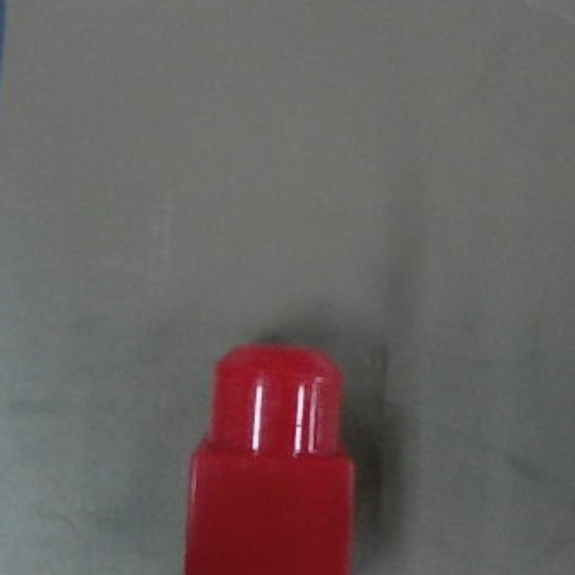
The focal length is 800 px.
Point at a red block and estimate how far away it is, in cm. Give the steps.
Location: (271, 489)
Edge pixels: (189, 495), (351, 504)
Size in pixels = √((351 − 189)² + (504 − 495)²) = 162 px
Actual size ≈ 3.1 cm
Depth = focal length × actual size ÷ size in pixels = 800 × 3.1 ÷ 162 = 15.3 cm
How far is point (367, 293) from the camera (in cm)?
18.2
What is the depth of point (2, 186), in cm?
17.9
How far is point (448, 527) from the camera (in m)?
0.18
